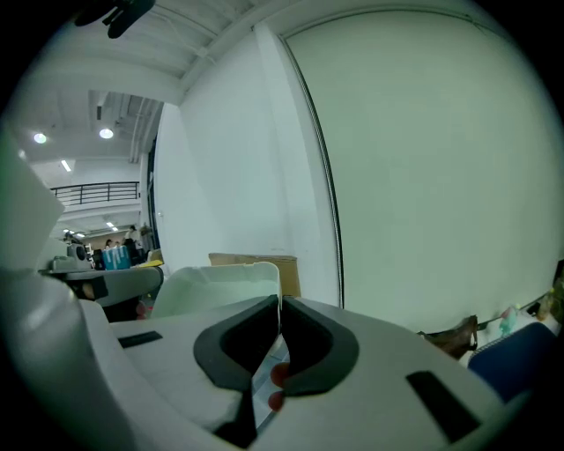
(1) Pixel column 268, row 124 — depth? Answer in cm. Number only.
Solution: 47.1
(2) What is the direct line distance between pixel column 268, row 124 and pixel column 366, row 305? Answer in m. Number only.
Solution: 0.904
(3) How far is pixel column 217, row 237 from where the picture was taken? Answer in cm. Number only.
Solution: 72.0
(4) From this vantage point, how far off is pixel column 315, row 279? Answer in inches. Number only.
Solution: 16.0
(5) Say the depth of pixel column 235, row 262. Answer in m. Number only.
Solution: 0.610
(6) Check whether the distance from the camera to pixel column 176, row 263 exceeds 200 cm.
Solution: no
